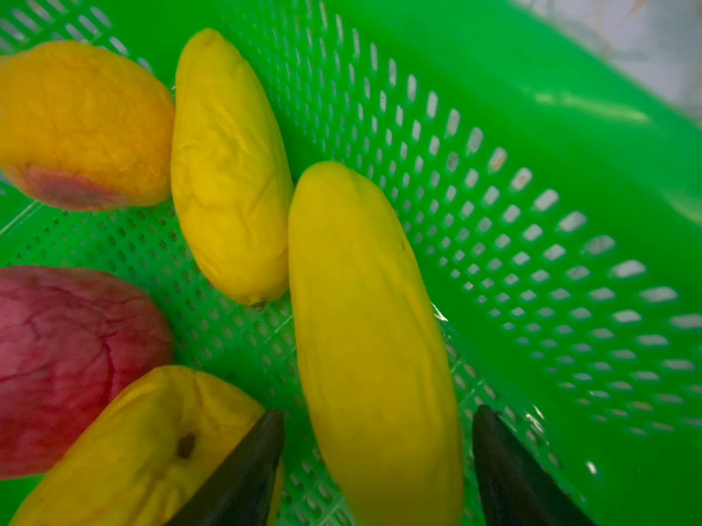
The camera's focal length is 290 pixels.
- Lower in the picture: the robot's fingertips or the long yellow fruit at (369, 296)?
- In the picture, the robot's fingertips appear lower than the long yellow fruit at (369, 296).
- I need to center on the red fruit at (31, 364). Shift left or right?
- Left, I think.
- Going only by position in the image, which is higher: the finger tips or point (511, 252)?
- Point (511, 252) is higher in the image.
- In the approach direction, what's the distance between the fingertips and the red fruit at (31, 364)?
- 0.8cm or so.
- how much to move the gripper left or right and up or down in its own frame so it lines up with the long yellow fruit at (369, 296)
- It's 0.1cm left and 3.7cm up in the gripper's frame.
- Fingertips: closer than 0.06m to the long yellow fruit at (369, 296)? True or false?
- true
